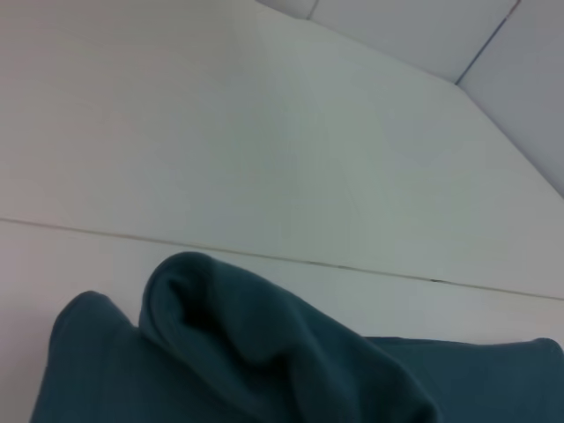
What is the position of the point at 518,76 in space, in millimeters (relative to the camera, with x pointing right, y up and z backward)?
(458, 264, -1026)

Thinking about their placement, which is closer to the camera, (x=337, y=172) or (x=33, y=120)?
(x=33, y=120)

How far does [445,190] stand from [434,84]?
1.476ft

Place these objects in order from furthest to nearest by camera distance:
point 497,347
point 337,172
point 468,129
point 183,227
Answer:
1. point 468,129
2. point 337,172
3. point 497,347
4. point 183,227

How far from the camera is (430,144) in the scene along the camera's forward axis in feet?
2.578

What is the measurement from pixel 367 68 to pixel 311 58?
0.144m

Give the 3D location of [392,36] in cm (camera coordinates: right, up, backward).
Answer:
(21.8, 33.6, -101.4)

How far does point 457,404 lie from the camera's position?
38.0cm

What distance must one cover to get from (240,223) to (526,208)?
20.87 inches

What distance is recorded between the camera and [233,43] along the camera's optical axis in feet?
2.287

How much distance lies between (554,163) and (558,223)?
7.35 inches

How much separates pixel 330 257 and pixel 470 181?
0.387m

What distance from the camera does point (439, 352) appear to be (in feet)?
1.352

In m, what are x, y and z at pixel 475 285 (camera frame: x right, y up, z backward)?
(0.196, -0.070, -0.533)

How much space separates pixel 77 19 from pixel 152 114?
150 mm

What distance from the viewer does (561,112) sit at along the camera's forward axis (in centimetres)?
94.5

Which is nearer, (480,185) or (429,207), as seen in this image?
(429,207)

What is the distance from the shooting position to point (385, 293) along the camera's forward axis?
44.8 centimetres

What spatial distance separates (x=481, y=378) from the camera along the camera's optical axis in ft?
1.356

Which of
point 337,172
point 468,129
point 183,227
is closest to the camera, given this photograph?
point 183,227

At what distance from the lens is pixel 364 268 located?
460mm

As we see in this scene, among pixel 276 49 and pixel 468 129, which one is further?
pixel 468 129

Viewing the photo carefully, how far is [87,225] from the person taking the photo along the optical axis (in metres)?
0.343
